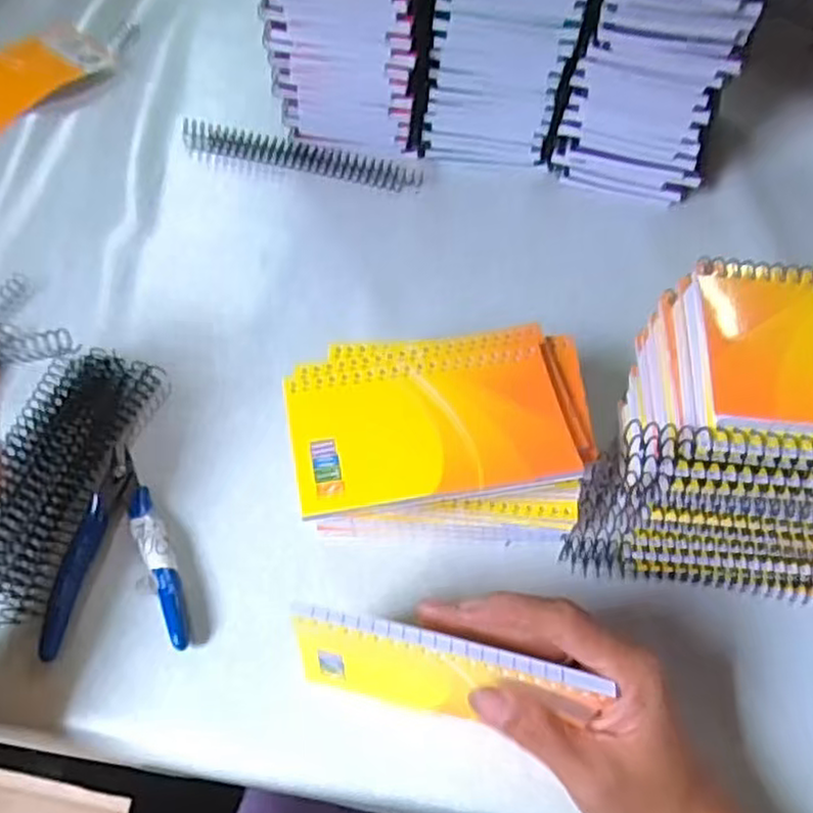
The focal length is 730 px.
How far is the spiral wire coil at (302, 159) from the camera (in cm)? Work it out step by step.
Endpoints: (181, 134), (422, 182)
True size ≈ 18.4 cm
Size in the image = sqrt((422 - 181)^2 + (182 - 134)^2) = 246 px
Depth = focal length * true size / size in the image = 730 * 18.4 / 246 = 54.6 cm
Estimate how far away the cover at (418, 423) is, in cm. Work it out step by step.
Endpoints: (292, 456), (578, 412)
True size ≈ 13.8 cm
Size in the image = sqrt((578 - 292)^2 + (456 - 412)^2) = 289 px
Depth = focal length * true size / size in the image = 730 * 13.8 / 289 = 34.9 cm
